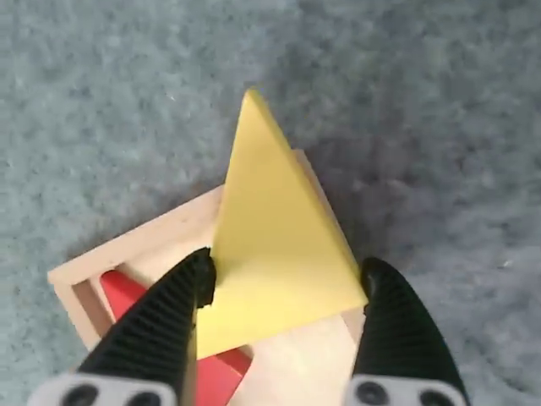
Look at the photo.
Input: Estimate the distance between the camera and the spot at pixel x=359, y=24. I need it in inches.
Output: 4.4
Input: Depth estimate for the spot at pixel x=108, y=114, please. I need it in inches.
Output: 5.9
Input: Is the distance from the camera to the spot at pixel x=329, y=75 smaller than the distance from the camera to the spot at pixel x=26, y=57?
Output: Yep
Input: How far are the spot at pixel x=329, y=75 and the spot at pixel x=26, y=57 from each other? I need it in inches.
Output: 5.0
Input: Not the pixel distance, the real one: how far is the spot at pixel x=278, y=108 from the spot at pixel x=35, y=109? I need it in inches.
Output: 4.3
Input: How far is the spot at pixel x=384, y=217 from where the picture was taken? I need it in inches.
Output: 4.9
